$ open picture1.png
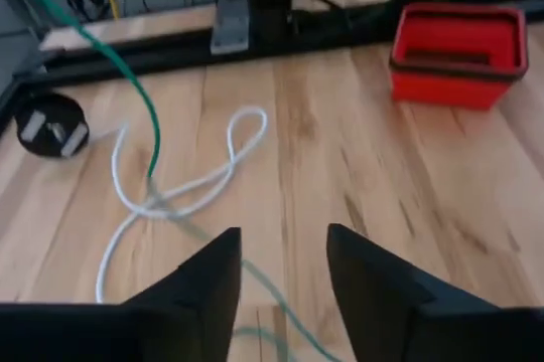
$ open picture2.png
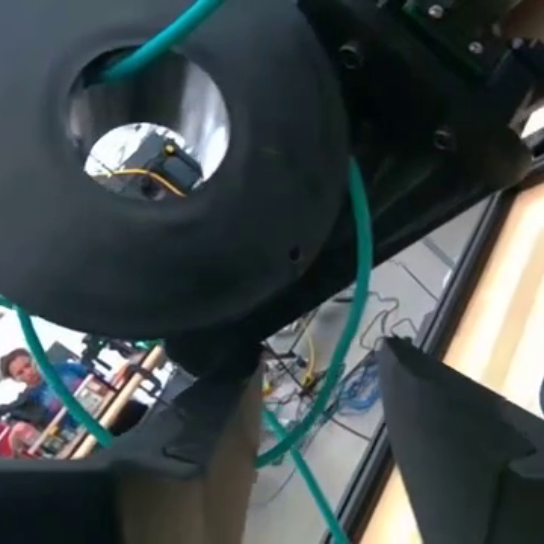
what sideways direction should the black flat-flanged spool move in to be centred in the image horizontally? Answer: right
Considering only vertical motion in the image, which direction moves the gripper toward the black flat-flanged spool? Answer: up
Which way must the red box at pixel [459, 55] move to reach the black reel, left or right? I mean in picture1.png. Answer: left
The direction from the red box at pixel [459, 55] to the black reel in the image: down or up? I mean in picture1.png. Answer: down
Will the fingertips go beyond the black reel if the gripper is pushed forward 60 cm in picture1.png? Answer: yep
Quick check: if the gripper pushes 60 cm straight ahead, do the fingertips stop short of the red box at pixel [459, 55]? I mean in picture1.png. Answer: nope
